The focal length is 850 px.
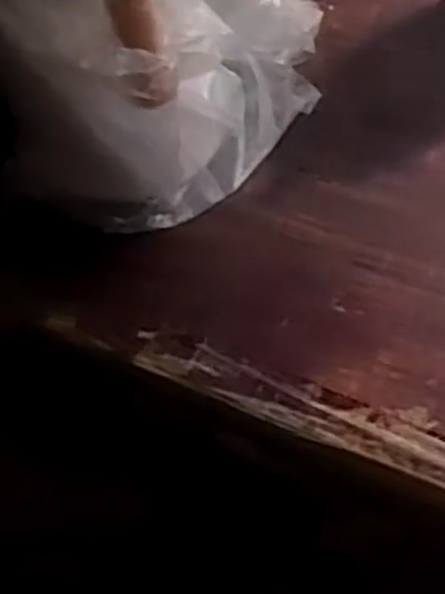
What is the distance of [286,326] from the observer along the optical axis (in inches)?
18.71

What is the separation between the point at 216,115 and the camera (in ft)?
1.658

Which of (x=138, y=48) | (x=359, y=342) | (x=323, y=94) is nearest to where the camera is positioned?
(x=138, y=48)

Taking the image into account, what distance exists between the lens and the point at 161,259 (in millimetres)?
517

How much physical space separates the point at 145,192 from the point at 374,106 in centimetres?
18.0

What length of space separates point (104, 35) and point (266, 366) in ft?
0.621

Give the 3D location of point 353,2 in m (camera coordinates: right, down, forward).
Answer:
(0.099, -0.226, 0.628)

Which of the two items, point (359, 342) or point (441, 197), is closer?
point (359, 342)

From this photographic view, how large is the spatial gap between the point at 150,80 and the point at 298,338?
0.161m

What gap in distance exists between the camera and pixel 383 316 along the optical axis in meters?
0.472

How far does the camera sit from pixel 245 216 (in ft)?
1.720

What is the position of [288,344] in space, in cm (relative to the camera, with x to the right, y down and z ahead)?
(3.6, 2.5, 47.0)

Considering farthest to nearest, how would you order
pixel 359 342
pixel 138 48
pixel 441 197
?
pixel 441 197 > pixel 359 342 > pixel 138 48

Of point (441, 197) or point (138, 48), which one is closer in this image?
point (138, 48)

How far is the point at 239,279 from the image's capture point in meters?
0.498

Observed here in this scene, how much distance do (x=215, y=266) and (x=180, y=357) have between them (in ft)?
0.210

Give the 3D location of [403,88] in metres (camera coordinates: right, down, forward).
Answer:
(0.128, -0.148, 0.584)

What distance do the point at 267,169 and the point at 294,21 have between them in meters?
0.104

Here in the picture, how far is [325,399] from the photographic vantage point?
17.64 inches

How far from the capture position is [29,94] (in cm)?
49.3

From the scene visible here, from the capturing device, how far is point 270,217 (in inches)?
20.55

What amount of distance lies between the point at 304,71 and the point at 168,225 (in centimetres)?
15.6
